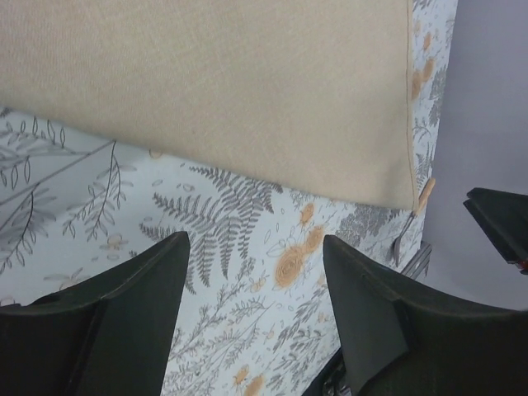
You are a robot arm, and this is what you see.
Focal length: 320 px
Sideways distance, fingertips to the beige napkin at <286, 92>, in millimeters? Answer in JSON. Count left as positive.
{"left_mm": -23}
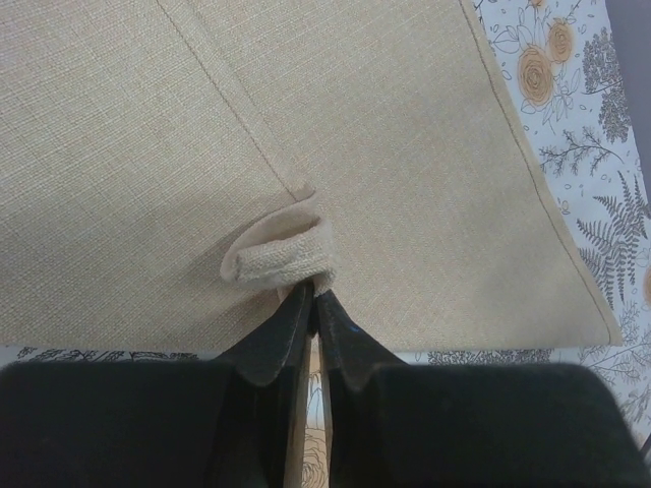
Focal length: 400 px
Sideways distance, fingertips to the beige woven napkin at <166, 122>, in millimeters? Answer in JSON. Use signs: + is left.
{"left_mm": 56}
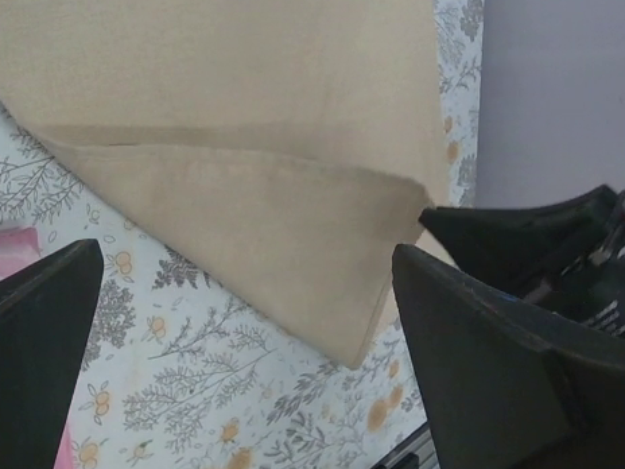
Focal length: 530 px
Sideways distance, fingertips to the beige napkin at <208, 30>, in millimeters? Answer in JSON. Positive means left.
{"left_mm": 30}
